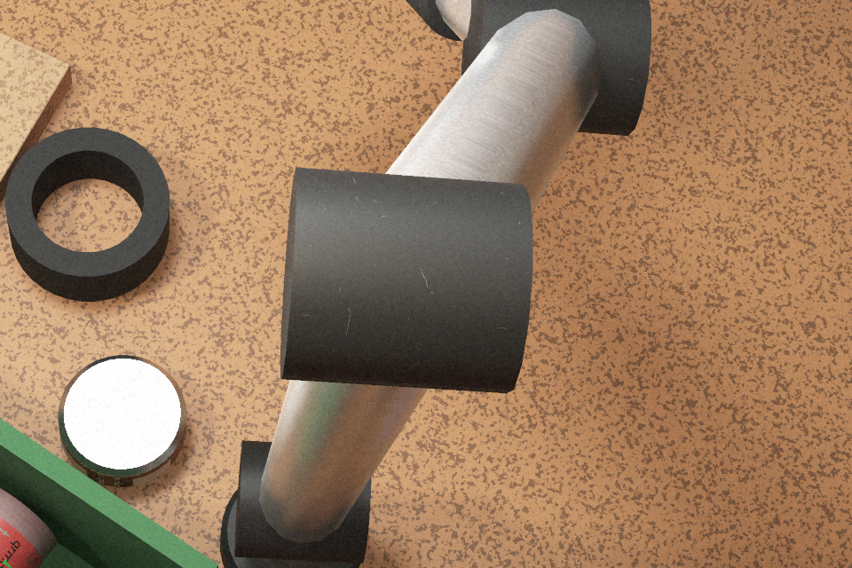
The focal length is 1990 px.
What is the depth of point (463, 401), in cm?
139.6
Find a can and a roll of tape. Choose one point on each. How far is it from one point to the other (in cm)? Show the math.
Can: pixel (122, 421), depth: about 132.4 cm
Roll of tape: pixel (79, 163), depth: about 139.5 cm
Gap in the image plane: about 18.0 cm
Depth gap = 139.5 - 132.4 = 7.1 cm
Total distance = sqrt(gap in the image plane^2 + depth gap^2) = sqrt(18.0^2 + 7.1^2) = 19.3 cm
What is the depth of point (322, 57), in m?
1.48
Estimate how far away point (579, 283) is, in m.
1.44
